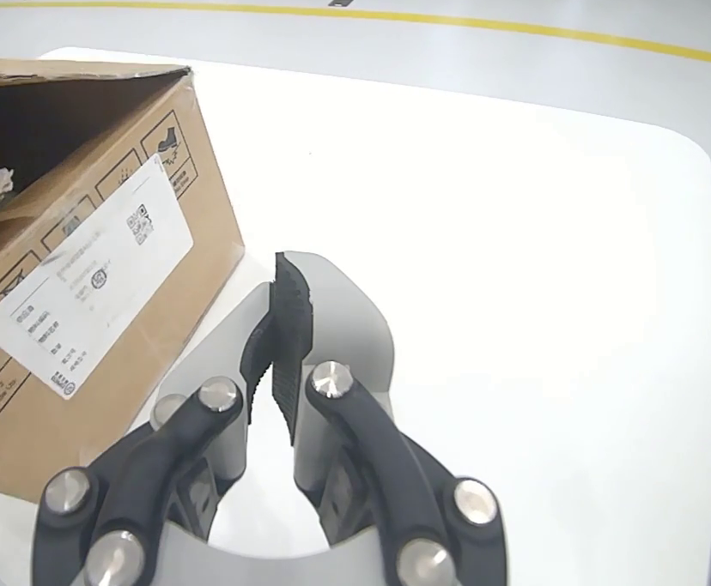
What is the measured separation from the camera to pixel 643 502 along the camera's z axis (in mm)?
246

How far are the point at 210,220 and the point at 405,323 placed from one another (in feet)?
0.526

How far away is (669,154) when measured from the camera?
41.7 centimetres

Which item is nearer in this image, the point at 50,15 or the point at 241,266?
the point at 241,266

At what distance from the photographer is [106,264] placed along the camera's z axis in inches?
7.78

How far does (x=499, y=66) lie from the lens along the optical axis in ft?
5.688

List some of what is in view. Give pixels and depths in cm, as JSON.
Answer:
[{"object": "white label", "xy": [88, 278], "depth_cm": 18.9}]

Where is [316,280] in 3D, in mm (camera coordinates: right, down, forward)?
(-11, -3, 109)

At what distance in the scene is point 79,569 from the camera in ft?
0.176

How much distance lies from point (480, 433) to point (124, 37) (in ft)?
9.146

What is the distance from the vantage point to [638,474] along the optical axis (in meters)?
0.255

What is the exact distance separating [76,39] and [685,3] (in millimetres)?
3253

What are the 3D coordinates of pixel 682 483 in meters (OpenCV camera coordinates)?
(0.184, 0.108, 0.252)

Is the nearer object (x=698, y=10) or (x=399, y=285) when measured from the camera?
(x=399, y=285)

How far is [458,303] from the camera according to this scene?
0.323m

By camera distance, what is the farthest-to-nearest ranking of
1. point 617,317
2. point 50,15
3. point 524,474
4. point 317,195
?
point 50,15
point 317,195
point 617,317
point 524,474

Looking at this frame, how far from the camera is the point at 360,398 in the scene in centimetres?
8.4

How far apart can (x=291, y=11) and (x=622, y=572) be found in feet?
8.492
